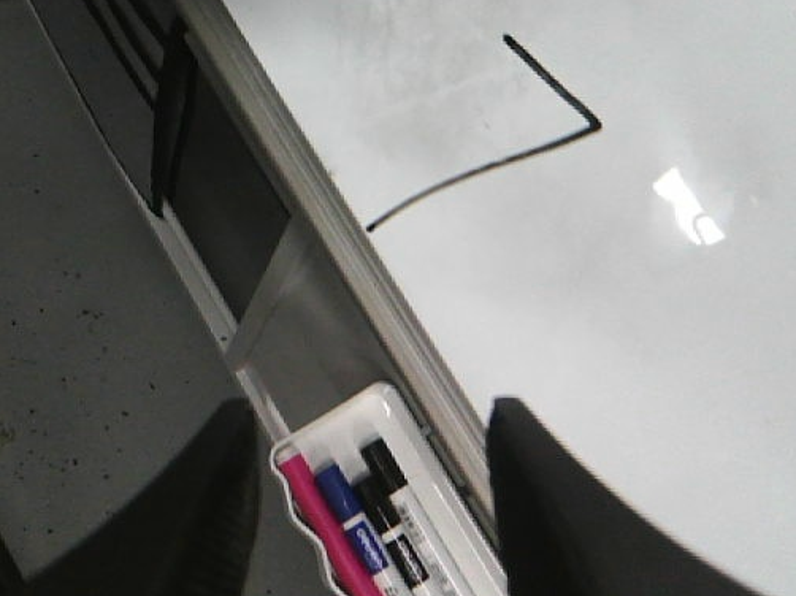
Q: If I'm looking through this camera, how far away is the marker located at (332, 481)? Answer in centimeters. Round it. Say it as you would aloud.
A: Forty-five centimetres.
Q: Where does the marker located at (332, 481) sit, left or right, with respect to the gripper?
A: Left.
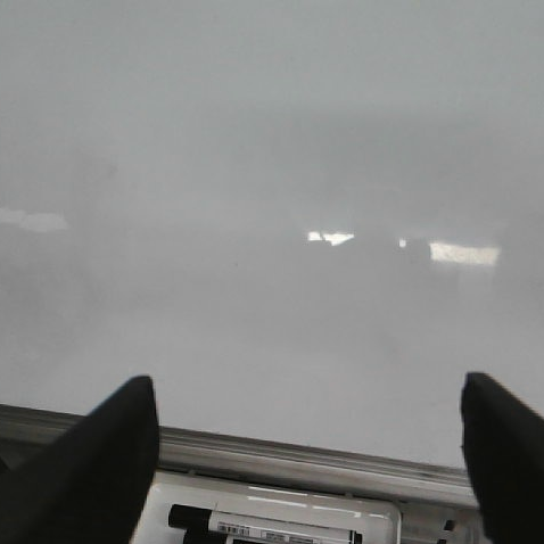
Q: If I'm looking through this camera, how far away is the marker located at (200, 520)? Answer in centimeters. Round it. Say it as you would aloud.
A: Forty-two centimetres.
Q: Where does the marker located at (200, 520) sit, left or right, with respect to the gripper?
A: Left.
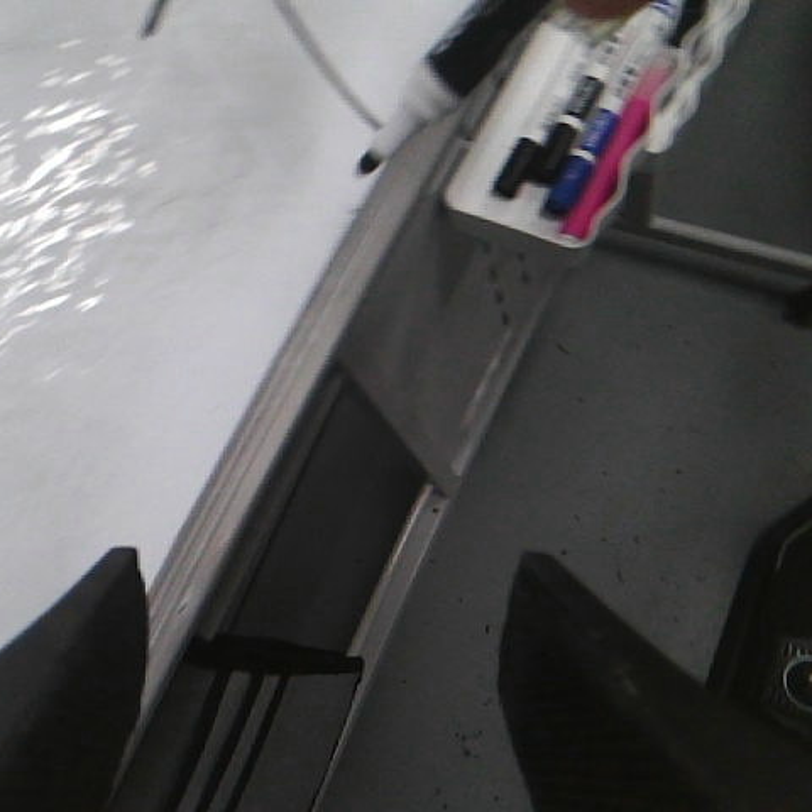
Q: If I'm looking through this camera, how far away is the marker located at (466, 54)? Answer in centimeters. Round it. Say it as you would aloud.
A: Eighteen centimetres.
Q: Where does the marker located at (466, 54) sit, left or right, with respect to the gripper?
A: Right.
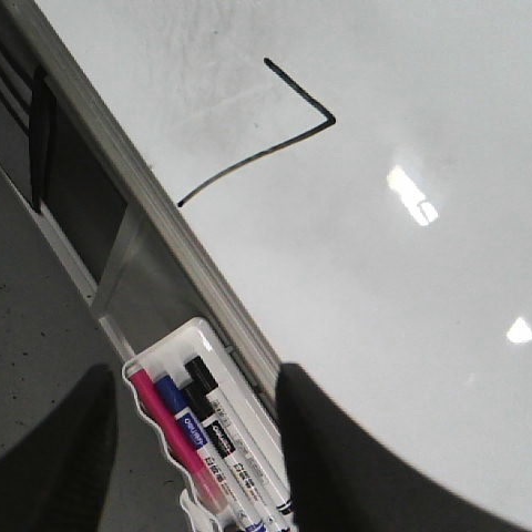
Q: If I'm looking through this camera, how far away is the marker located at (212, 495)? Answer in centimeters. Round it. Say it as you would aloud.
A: Forty-four centimetres.
